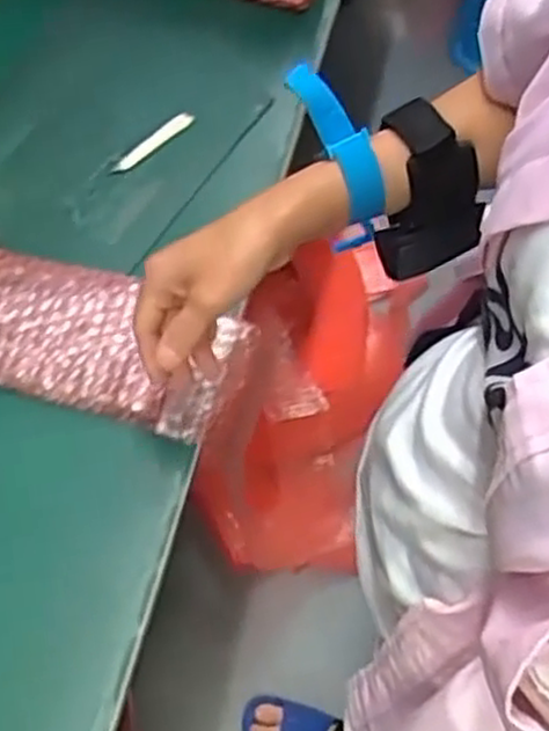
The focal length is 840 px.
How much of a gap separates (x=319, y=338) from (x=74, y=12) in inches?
30.36

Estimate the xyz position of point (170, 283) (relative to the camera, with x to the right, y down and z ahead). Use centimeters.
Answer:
(-5.6, -4.5, 44.8)

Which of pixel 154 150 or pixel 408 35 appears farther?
pixel 408 35

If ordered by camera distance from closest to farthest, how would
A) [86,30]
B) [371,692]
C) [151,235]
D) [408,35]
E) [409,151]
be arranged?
[409,151] → [371,692] → [151,235] → [86,30] → [408,35]

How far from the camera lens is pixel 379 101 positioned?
6.404ft

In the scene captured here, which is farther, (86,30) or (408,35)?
(408,35)

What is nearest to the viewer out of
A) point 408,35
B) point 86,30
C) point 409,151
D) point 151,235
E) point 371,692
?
point 409,151

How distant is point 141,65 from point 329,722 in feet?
2.88

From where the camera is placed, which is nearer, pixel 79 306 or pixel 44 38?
pixel 79 306

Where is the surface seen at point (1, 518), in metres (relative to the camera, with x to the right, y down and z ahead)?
(-0.213, 0.119, 0.644)

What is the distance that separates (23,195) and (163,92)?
147 mm

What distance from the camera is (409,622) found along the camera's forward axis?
16.51 inches

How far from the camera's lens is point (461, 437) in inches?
16.17

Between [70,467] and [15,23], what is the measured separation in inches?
14.82

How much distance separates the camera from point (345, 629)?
1233mm

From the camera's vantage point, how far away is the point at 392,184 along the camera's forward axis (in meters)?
0.44

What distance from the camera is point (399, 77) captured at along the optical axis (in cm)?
197.2

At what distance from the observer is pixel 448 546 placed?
0.40 m

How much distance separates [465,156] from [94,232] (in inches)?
11.65

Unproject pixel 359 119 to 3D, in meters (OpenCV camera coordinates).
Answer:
(0.193, -0.562, 1.910)

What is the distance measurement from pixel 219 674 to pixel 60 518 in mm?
599

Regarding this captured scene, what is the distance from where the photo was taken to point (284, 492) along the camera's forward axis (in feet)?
4.06

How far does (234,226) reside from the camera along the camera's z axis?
17.34 inches
